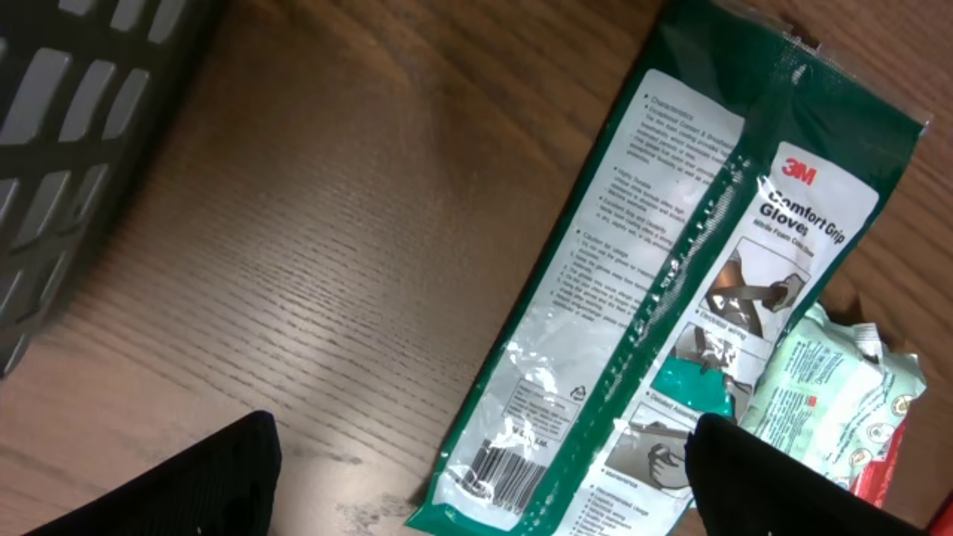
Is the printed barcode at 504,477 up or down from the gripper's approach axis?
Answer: Shift down.
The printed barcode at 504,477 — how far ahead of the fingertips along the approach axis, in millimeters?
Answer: 107 mm.
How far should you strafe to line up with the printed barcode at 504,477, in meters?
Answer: It's 0.013 m right.
